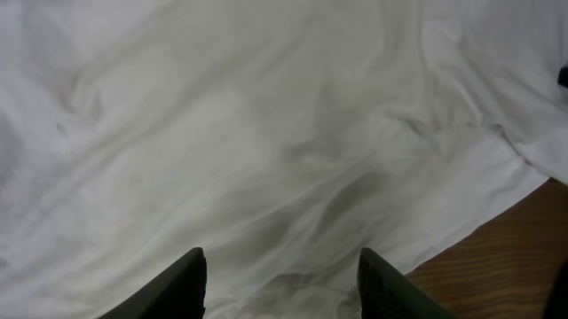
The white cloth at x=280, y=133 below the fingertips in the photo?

No.

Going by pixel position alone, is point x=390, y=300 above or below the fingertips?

Below.

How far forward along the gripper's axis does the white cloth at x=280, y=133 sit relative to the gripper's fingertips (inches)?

5.4 in forward.

